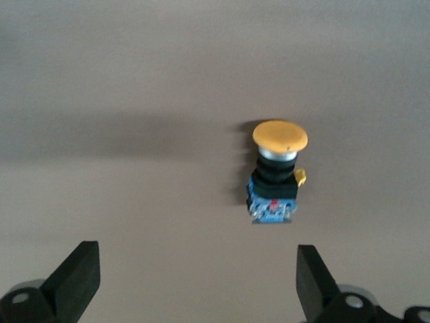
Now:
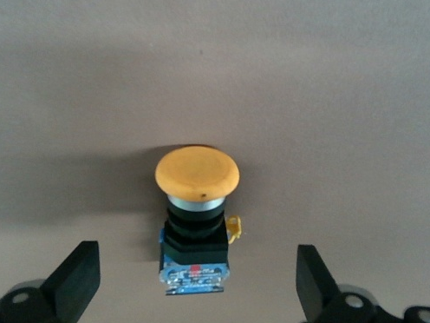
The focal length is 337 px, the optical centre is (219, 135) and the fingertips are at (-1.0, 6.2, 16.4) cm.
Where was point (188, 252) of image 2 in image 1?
[270, 190]
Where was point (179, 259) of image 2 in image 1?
[263, 195]
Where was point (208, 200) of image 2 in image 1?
[288, 152]
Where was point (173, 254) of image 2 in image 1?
[260, 192]
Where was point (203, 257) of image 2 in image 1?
[280, 194]
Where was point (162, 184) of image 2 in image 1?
[257, 141]
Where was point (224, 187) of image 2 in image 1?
[299, 145]
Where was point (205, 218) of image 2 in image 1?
[283, 166]
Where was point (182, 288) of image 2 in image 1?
[263, 218]
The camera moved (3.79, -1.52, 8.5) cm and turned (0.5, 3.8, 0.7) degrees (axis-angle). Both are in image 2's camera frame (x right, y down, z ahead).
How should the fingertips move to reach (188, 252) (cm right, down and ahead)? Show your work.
Match in image 1: (270, 190)
Lens distortion: small
With the camera's turn undone = (270, 190) rotated by (-0.5, -3.8, -0.7) degrees = (248, 192)
Parallax in x = 248 - 188 = 60 px
Pixels from centre = 248 - 219 = 29 px
Depth = (focal length · move right - pixels from centre · move ahead) / parallax = (337 · 3.79 - 29 · 8.5) / 60 = (1277.23 - 246.5) / 60 = 1030.73 / 60 = 17.2 cm
Right of the camera = (x - centre x) · depth / focal length = (188 - 219) · 17.2 / 337 = -1.6 cm
Down from the camera = (y - centre y) · depth / focal length = (252 - 135) · 17.2 / 337 = 6.0 cm
Offset = (right, down, depth) - fingertips = (-1.6, 6.0, 17.2) - (-1.0, 6.2, 16.4) = (-0.6, -0.2, 0.8) cm
Between the fingers? maybe
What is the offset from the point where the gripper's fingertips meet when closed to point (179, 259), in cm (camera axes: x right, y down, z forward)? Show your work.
Match in image 1: (263, 195)
Lens distortion: small
With the camera's turn undone = (263, 195) rotated by (-0.5, -3.8, -0.7) degrees = (241, 197)
Parallax in x = 241 - 179 = 62 px
Pixels from centre = 241 - 219 = 22 px
Depth = (focal length · move right - pixels from centre · move ahead) / parallax = (337 · 3.79 - 22 · 8.5) / 62 = (1277.23 - 187) / 62 = 1090.23 / 62 = 17.6 cm
Right of the camera = (x - centre x) · depth / focal length = (179 - 219) · 17.6 / 337 = -2.1 cm
Down from the camera = (y - centre y) · depth / focal length = (259 - 135) · 17.6 / 337 = 6.5 cm
Offset = (right, down, depth) - fingertips = (-2.1, 6.5, 17.6) - (-1.0, 6.2, 16.4) = (-1.1, 0.3, 1.2) cm
Between the fingers? maybe
